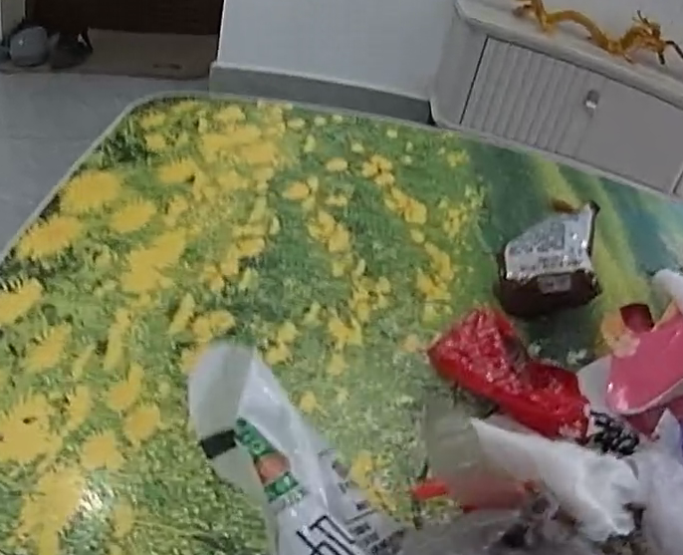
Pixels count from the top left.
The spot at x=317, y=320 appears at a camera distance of 23.9 cm.
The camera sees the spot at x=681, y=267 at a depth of 34.6 cm.
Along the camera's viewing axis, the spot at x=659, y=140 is 134.0 cm out.
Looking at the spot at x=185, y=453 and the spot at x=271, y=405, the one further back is the spot at x=185, y=453.
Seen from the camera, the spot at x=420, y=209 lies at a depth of 32.6 cm.
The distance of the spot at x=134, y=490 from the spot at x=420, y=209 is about 21.5 cm.
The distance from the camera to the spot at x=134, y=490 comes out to 16.5 cm.
